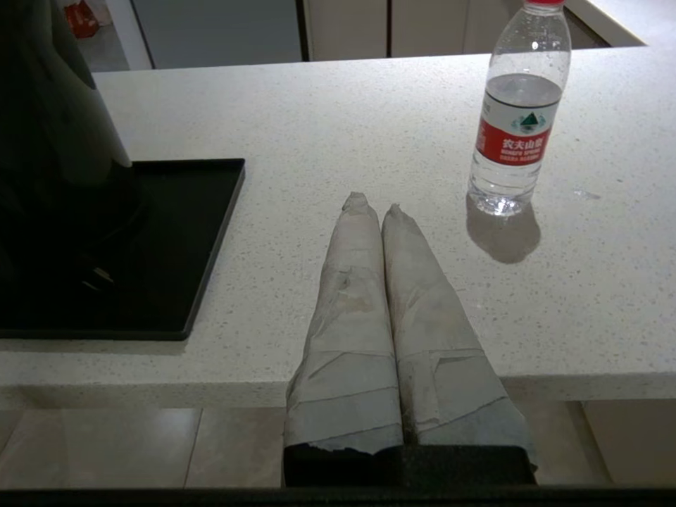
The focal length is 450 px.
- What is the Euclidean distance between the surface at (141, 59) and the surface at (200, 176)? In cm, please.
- 141.1 cm
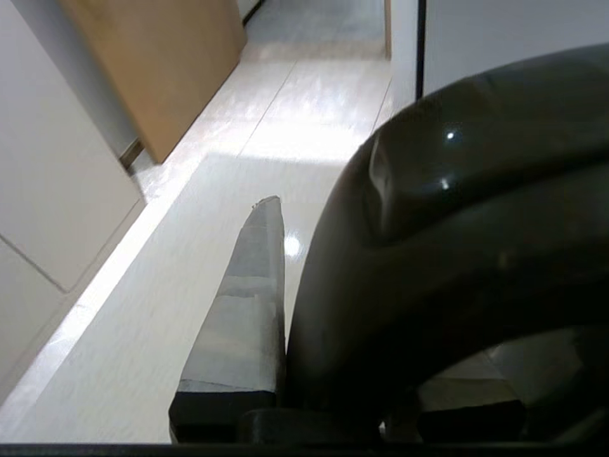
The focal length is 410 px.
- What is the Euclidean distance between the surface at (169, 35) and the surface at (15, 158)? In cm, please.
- 116.5 cm
